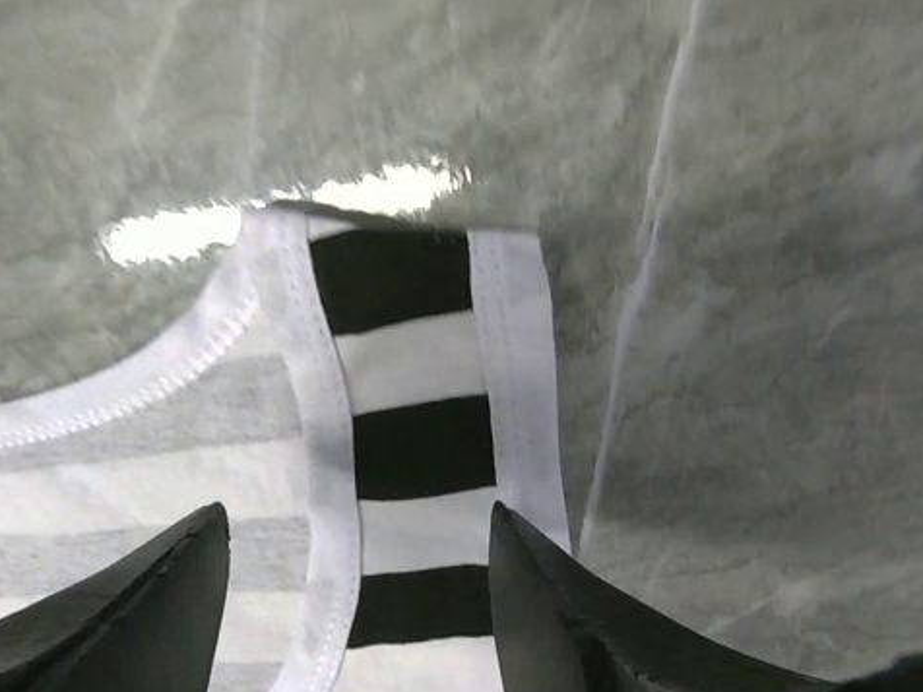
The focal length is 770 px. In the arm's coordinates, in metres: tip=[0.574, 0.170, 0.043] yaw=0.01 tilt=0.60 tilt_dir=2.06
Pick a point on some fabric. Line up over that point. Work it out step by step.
Fabric: pixel (377, 398)
Going straight down, the gripper lands at: (381, 489)
Offset right in the image: about 0.000 m
Offset up in the image: about 0.020 m
Image right, in the arm's axes = (cos(yaw), sin(yaw)) = (cos(0.01), sin(0.01)) = (1.000, 0.010)
Image up, in the arm's axes = (-sin(yaw), cos(yaw)) = (-0.010, 1.000)
Move = offset right * image right + offset up * image up = 0.000 * (1.000, 0.010) + 0.020 * (-0.010, 1.000) = (0.000, 0.020) m
Target = tip + move = (0.574, 0.170) + (0.000, 0.020) = (0.574, 0.190) m
Distance to move = sqrt(0.000^2 + 0.020^2) = 0.02000 m
Already lined up (within 0.02 m)? 0.02000 >= 0.02, so no
